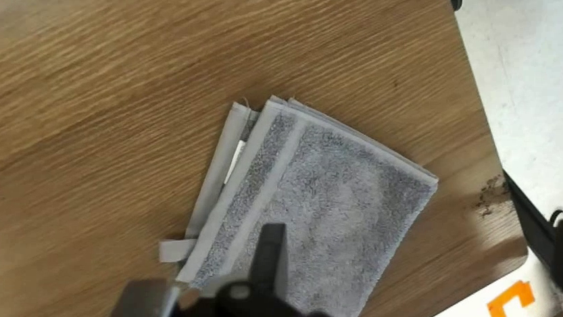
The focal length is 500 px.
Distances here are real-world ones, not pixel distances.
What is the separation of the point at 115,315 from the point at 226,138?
30.4 centimetres

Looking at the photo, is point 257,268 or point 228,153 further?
point 228,153

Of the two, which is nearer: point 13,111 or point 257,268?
point 257,268

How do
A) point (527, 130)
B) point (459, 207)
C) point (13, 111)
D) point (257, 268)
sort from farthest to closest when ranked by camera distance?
point (527, 130)
point (459, 207)
point (13, 111)
point (257, 268)

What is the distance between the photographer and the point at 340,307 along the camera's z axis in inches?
17.51

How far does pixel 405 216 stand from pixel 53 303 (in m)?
0.30

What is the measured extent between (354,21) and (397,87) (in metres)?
0.07

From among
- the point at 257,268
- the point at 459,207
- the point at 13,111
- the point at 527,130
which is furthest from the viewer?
the point at 527,130

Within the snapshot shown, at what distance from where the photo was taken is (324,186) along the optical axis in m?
0.41

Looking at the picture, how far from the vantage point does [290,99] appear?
15.72 inches

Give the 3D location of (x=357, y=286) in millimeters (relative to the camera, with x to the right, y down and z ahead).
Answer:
(68, 116, 436)

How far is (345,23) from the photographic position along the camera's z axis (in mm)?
397

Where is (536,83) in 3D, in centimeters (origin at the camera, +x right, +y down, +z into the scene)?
(64.6, -19.2, 120.1)

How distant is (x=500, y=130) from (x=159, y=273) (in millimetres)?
1047

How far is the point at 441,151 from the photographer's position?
0.44 metres

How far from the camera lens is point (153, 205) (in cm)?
42.2

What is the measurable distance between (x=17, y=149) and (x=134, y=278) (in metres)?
0.14

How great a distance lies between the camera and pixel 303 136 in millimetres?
394

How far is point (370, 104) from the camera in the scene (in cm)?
41.8

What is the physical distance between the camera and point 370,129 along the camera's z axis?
0.42 metres

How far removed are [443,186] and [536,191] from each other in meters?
1.02

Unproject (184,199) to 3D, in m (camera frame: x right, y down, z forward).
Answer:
(-0.080, 0.035, 0.424)
